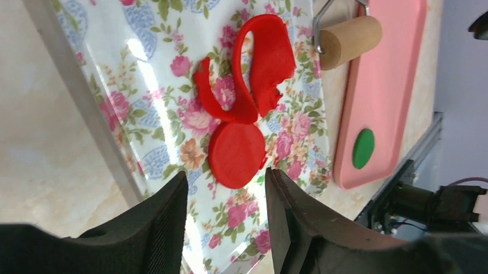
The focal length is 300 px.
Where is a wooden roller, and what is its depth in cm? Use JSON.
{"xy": [350, 37], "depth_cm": 29.0}
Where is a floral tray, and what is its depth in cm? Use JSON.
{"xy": [147, 20], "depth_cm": 18.5}
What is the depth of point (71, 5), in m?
0.156
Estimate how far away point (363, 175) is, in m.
0.465
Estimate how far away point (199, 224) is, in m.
0.249
